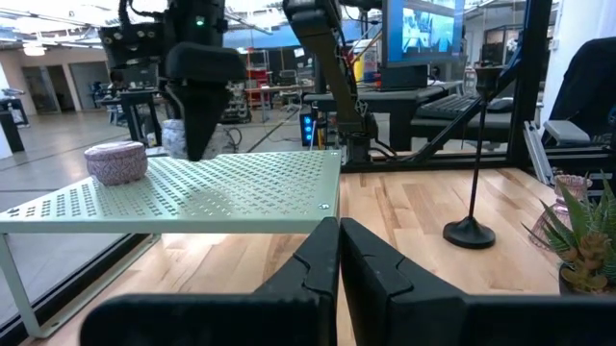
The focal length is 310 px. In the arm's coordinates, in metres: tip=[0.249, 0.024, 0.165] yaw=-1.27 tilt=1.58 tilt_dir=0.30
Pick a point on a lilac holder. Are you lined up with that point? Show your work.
Lilac holder: pixel (116, 162)
Where the gripper would land if it went straight down: below the image
Gap right in the image ≈ -0.250 m
Gap up in the image ≈ 0.263 m
Image right, in the arm's axes = (cos(yaw), sin(yaw)) = (cos(-1.27), sin(-1.27)) = (0.296, -0.955)
Image up, in the arm's axes = (-sin(yaw), cos(yaw)) = (0.955, 0.296)
Move = gap right * image right + gap up * image up = -0.250 * (0.296, -0.955) + 0.263 * (0.955, 0.296) = (0.177, 0.317) m
New position = tip + move = (0.249, 0.024) + (0.177, 0.317) = (0.426, 0.341) m
Length of the move = sqrt(0.177^2 + 0.317^2) = 0.363 m
Lined up (within 0.02 m)? 0.363 >= 0.02, so no
